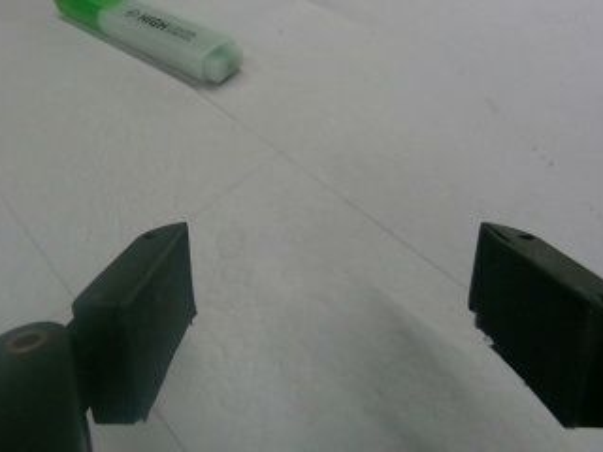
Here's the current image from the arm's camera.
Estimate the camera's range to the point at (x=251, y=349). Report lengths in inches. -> 4.9 in
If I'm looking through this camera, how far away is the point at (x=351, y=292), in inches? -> 5.3 in
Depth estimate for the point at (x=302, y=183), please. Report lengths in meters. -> 0.160 m
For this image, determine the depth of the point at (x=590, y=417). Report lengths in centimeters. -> 7.0 cm
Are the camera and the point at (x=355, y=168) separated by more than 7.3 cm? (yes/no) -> yes
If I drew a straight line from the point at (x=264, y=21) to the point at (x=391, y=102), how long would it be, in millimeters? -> 91 mm
